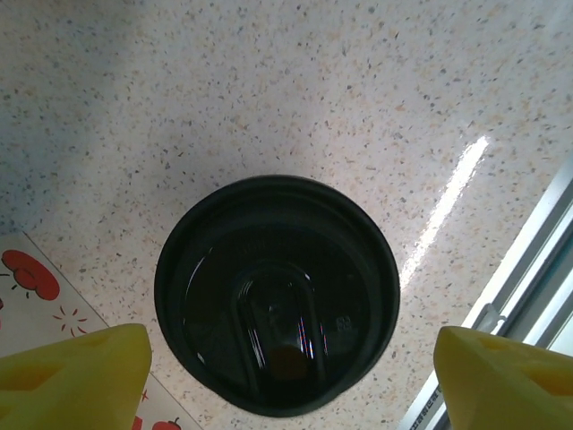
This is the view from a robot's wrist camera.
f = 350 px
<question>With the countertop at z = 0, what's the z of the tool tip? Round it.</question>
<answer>roughly 0.14 m</answer>
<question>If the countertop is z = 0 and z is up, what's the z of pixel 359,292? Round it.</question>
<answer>roughly 0.12 m</answer>
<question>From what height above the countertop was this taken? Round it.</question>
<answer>roughly 0.23 m</answer>
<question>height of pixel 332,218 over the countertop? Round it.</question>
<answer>roughly 0.11 m</answer>
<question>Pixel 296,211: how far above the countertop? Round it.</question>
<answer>roughly 0.12 m</answer>
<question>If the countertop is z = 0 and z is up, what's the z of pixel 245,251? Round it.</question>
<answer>roughly 0.12 m</answer>
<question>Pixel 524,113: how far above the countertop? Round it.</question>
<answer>roughly 0.00 m</answer>
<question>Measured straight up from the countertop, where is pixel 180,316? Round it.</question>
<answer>roughly 0.12 m</answer>
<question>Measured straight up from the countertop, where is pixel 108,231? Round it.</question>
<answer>roughly 0.00 m</answer>
